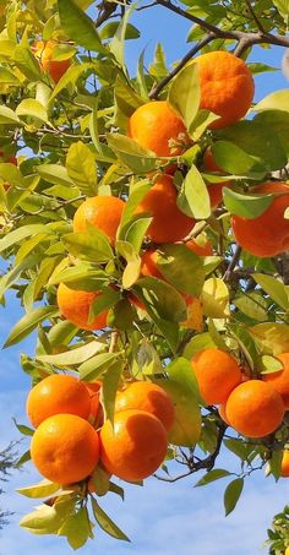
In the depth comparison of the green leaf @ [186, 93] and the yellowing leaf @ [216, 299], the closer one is the green leaf.
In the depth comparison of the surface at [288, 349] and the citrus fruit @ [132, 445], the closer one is the citrus fruit @ [132, 445].
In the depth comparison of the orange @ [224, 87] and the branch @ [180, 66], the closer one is the orange.
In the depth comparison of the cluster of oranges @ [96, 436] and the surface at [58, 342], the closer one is the cluster of oranges @ [96, 436].
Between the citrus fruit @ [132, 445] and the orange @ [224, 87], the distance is 1.2 feet.
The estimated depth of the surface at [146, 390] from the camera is 4.2 feet.
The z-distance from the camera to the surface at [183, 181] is 3.9 feet.
